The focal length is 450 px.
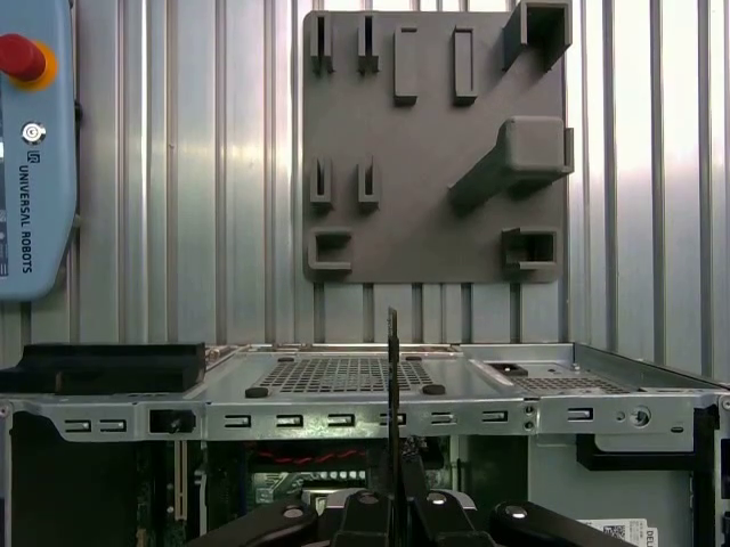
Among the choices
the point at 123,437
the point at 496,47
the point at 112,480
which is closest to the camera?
the point at 123,437

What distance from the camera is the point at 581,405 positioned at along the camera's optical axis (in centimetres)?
19.6

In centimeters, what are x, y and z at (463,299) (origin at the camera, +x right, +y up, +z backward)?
(8.1, -1.6, -36.6)

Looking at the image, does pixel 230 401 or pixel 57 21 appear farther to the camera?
pixel 57 21

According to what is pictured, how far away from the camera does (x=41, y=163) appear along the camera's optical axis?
1.074 feet

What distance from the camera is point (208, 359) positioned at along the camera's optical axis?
297 mm

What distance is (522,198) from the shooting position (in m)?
0.361

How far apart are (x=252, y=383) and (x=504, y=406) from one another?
12.2 cm

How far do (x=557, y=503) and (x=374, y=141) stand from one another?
0.273m

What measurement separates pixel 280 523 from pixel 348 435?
95 millimetres

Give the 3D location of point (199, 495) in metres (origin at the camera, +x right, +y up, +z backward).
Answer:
(-0.102, -0.135, -0.279)

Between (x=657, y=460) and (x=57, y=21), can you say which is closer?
(x=657, y=460)

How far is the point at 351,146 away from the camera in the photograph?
14.09 inches

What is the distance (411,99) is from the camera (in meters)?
0.352

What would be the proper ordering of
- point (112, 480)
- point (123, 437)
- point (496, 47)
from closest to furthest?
point (123, 437), point (112, 480), point (496, 47)

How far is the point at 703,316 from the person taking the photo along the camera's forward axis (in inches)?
14.33

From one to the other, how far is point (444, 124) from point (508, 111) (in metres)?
0.053

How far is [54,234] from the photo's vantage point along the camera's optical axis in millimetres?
329

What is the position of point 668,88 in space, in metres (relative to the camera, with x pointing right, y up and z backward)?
(0.251, 0.157, -0.366)

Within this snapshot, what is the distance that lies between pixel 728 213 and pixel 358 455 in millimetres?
366

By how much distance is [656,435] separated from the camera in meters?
0.196

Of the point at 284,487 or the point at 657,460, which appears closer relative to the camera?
the point at 657,460

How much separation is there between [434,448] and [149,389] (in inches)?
5.33
